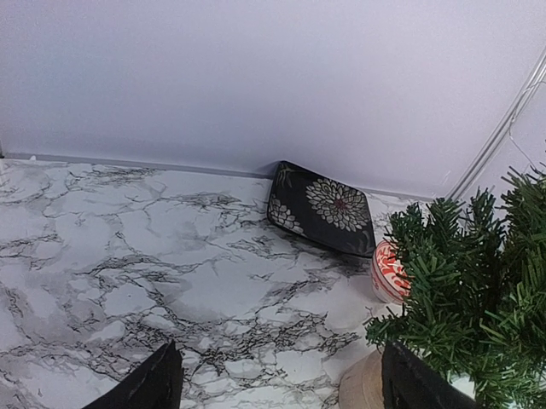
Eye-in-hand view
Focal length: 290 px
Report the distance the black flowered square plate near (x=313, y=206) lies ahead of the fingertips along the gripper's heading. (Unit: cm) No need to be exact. I'd say 41 cm.
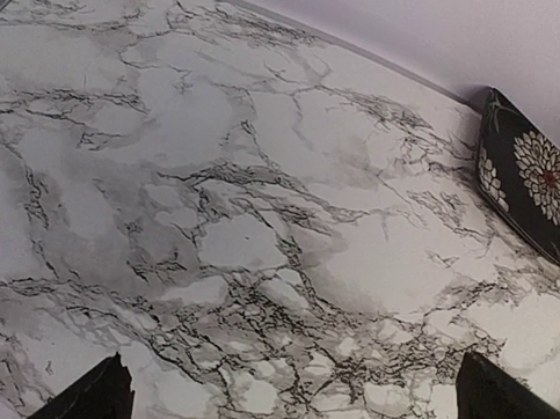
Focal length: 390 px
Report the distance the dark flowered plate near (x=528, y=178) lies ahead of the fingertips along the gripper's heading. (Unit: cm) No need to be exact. I'd say 31 cm.
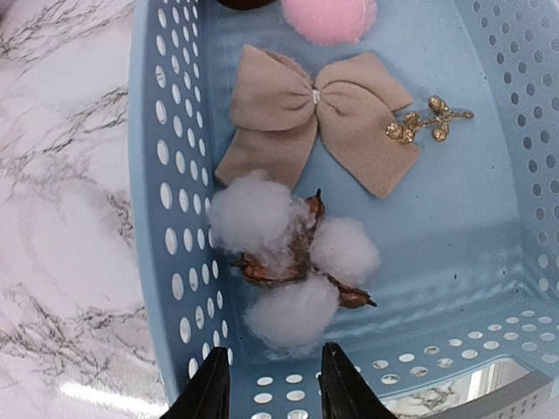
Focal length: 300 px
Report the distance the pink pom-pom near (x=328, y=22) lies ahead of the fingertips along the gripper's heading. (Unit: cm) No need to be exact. I'd say 12 cm.
